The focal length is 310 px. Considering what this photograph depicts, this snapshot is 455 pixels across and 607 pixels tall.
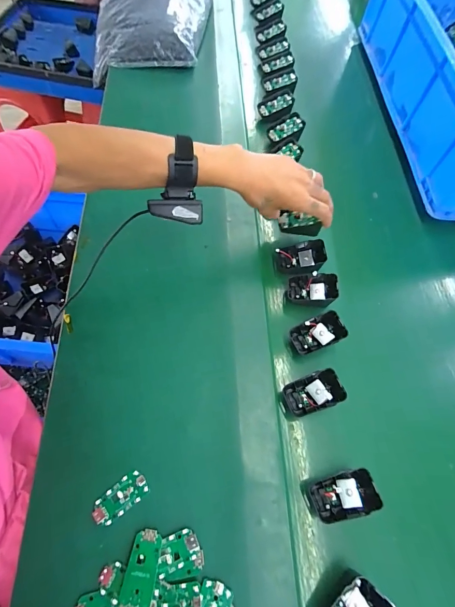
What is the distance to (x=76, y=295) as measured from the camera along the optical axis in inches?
17.99

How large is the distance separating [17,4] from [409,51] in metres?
1.38

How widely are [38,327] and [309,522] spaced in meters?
0.61

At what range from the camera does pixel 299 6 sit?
937 millimetres

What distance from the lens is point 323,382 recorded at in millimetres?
400

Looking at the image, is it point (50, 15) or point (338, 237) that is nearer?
point (338, 237)

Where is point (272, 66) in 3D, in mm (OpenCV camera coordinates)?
(98, -531, 753)

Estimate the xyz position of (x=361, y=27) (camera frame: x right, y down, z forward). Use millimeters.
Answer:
(324, -670, 836)

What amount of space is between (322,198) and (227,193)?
6.62 inches

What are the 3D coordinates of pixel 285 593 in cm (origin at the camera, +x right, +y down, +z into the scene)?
(6.0, 30.4, 31.1)

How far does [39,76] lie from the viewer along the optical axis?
40.86 inches

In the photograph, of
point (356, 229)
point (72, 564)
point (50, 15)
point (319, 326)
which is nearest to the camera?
point (72, 564)

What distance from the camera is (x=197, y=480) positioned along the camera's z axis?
1.164 ft

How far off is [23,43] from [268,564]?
1713mm

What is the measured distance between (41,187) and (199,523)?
0.39 m

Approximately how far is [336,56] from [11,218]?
923 mm

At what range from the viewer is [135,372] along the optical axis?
0.42 metres

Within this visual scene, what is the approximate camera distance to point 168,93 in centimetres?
78.4

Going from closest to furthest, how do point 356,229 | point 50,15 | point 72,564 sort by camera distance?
point 72,564 < point 356,229 < point 50,15

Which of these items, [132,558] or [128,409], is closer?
[132,558]

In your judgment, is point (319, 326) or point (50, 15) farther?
point (50, 15)

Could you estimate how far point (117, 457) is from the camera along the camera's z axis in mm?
363

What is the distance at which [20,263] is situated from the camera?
0.70m
